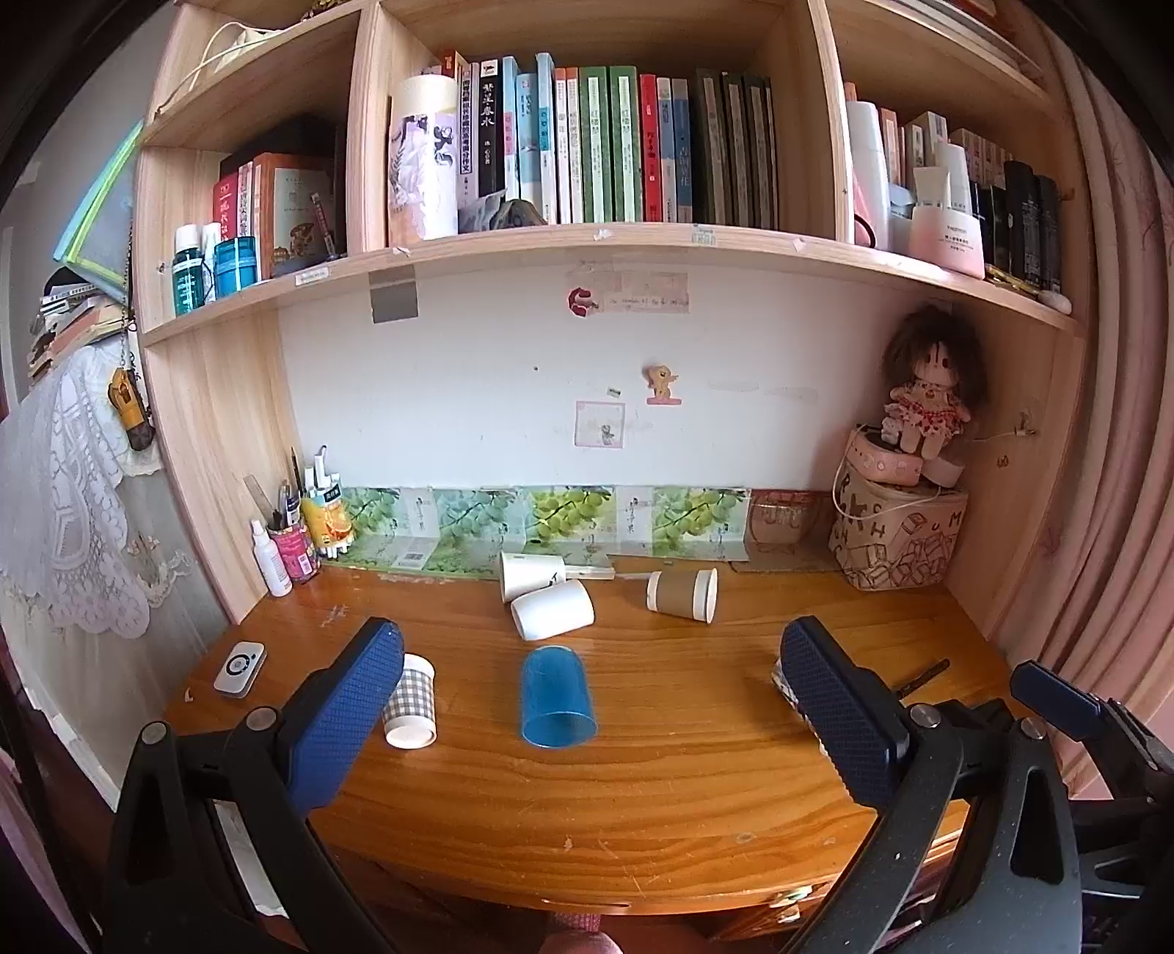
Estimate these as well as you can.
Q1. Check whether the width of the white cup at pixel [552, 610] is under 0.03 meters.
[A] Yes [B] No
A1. B

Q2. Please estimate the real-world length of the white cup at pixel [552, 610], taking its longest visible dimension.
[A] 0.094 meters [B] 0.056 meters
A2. A

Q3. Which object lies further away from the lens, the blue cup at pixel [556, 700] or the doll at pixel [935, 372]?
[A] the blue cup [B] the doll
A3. B

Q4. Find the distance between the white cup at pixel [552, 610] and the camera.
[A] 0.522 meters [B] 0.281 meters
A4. A

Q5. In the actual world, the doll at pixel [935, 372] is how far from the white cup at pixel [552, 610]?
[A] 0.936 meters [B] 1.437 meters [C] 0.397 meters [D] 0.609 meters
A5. D

